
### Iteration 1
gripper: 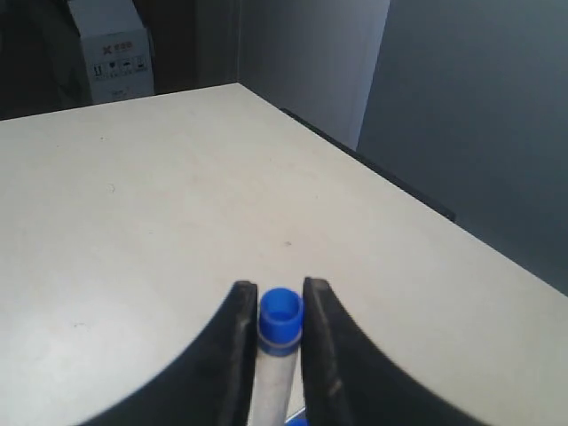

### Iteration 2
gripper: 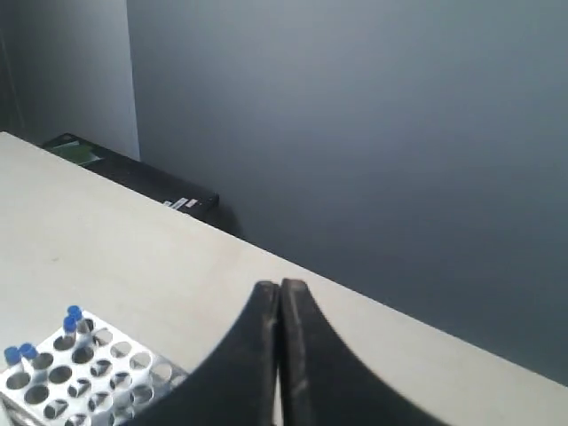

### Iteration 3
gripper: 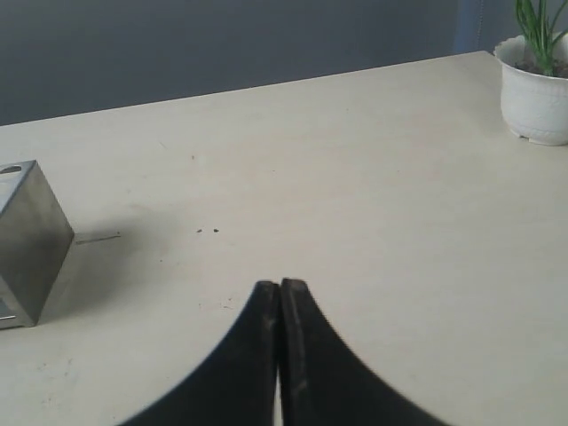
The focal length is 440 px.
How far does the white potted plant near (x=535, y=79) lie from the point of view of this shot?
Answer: 0.42 metres
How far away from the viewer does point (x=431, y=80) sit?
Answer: 0.61 metres
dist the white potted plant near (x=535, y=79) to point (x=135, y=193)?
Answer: 0.41 metres
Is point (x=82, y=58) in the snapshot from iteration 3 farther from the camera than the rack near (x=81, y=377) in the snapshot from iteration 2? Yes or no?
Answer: Yes
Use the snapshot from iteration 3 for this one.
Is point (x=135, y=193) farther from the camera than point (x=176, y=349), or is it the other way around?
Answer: Point (x=135, y=193)
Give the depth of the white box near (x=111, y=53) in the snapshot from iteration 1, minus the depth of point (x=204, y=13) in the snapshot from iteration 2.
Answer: 0.34 metres
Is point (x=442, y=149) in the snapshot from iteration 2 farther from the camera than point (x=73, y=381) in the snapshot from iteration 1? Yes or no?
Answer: Yes
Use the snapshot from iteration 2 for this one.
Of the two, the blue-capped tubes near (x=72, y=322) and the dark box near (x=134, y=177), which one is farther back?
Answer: The dark box
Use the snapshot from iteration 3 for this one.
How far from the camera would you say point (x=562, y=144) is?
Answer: 0.45 metres
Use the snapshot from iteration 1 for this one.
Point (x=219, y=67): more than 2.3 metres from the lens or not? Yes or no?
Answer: No
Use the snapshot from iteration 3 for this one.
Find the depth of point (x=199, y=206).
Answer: 0.44 metres
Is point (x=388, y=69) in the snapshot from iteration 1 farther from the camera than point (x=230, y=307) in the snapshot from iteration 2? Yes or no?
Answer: Yes
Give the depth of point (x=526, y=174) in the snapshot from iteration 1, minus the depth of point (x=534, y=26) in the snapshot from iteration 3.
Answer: 0.29 metres
